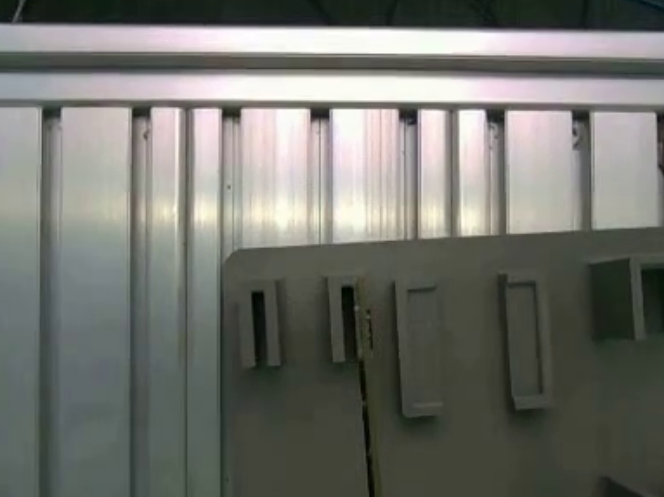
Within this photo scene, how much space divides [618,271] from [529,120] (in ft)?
0.272

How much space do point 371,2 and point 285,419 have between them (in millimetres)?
1029

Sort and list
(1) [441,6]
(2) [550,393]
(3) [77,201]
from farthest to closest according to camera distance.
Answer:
(1) [441,6] > (3) [77,201] > (2) [550,393]

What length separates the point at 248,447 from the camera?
0.293 metres

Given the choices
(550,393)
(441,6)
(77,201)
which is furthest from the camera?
(441,6)

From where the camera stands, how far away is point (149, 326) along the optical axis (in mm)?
304

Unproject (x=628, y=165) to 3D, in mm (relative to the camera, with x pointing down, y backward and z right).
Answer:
(-38, -315, 136)

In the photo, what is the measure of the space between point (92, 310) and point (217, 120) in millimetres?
101

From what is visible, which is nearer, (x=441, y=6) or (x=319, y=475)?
(x=319, y=475)

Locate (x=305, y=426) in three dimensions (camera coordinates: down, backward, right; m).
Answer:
(0.077, -0.293, -0.011)

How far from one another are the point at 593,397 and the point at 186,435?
18.0 cm

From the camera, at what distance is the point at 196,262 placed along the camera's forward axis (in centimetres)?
30.7

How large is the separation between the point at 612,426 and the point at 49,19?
1.162 m

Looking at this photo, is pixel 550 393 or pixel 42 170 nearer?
pixel 550 393

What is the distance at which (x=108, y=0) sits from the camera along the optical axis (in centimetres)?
118.2

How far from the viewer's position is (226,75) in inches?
12.38

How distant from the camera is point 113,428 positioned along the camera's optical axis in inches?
11.75

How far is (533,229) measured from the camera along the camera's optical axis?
0.310m

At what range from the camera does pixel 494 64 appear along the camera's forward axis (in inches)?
12.58

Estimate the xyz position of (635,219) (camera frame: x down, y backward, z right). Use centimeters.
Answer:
(-1.3, -31.2, 13.9)

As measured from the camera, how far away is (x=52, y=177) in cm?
31.2

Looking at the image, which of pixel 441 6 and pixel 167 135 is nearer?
pixel 167 135

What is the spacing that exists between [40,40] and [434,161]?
0.184m
